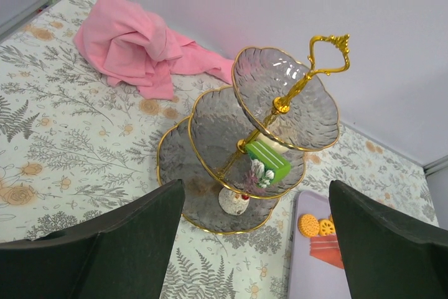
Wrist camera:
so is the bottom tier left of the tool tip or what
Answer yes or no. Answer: Yes
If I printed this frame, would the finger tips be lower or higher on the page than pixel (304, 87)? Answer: Lower
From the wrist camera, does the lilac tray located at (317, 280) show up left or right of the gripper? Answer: Right
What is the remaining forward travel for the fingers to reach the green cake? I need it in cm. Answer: Approx. 14.6 cm
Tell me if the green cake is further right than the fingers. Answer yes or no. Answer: Yes
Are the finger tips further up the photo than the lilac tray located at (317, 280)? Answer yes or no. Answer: Yes
